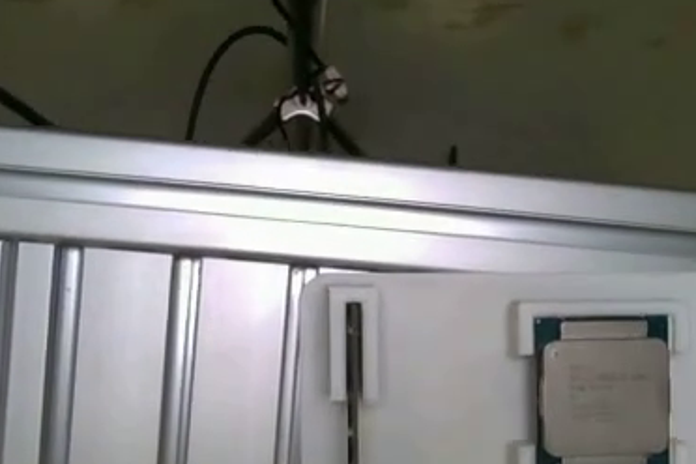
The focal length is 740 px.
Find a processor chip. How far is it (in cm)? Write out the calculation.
Location: (603, 365)
Opposite edges: (538, 398), (669, 396)
Apparent size = √((669 − 538)² + (398 − 396)²) = 131 px
Actual size ≈ 4.2 cm
Depth = focal length × actual size / apparent size = 740 × 4.2 / 131 = 23.7 cm
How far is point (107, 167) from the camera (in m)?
0.247
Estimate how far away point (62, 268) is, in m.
0.250
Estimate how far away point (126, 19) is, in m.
1.101
